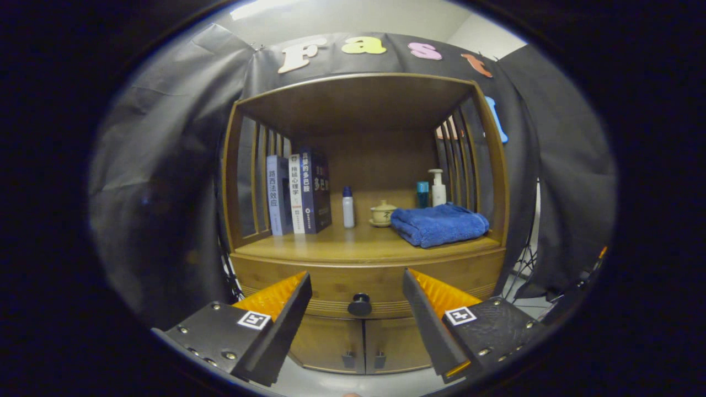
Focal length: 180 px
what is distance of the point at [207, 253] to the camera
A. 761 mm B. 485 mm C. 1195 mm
B
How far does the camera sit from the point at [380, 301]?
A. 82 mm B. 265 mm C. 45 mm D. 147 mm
B
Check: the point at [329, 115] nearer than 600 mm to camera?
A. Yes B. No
A
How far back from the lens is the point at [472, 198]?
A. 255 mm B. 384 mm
B
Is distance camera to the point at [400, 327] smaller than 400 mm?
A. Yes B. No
A
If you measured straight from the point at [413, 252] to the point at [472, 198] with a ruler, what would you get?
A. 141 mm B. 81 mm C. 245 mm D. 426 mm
C
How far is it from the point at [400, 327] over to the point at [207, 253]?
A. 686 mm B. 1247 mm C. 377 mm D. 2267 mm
A
